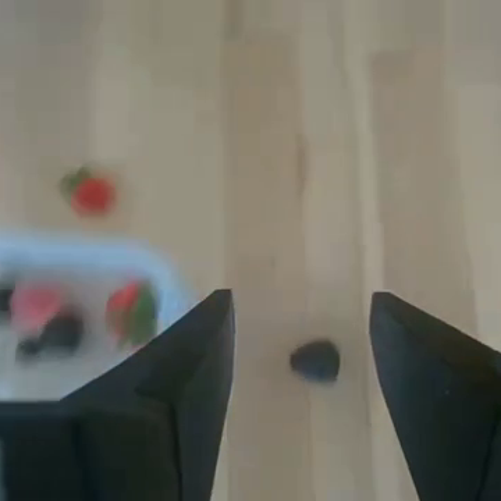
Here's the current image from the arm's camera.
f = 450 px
Before the grasp: does the dark berry fit within a 0.7 inches grip aperture? Write 1 for yes and 0 for no.
0
How far away does the dark berry sit from the point where this was shot, in inches? Leave out the unit.
9.9
